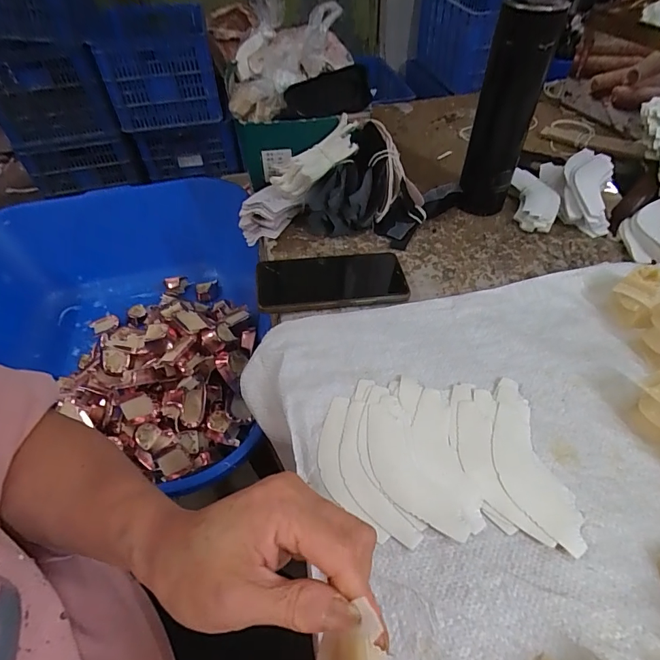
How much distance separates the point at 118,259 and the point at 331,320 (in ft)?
1.938

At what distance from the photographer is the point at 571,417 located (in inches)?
13.83

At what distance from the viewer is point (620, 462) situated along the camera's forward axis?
0.325 meters

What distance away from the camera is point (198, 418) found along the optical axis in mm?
510

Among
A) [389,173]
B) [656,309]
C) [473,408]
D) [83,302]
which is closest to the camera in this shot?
[473,408]

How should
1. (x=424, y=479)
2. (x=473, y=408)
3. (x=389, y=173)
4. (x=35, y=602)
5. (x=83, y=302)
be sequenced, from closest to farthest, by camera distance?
(x=35, y=602)
(x=424, y=479)
(x=473, y=408)
(x=389, y=173)
(x=83, y=302)

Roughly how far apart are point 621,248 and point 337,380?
408 mm

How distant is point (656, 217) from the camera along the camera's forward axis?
20.64 inches

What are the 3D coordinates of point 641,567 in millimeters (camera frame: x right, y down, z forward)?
(210, 160, 277)

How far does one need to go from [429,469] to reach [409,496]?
0.028 meters

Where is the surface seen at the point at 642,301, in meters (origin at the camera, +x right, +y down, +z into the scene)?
(0.307, -0.028, 0.404)

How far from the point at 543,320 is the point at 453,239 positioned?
0.159 meters

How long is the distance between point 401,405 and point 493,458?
82 millimetres

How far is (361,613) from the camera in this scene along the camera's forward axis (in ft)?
0.566

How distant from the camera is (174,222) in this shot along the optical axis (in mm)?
799

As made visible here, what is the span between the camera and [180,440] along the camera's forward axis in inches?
20.24

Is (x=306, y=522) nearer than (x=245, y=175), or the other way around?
(x=306, y=522)

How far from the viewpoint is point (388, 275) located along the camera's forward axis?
0.478 m

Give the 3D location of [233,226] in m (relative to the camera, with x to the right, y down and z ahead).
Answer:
(-0.179, -0.192, 0.775)

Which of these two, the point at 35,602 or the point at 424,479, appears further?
the point at 424,479

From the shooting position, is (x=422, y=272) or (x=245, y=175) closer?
(x=422, y=272)

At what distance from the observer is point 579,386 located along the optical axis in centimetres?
37.0
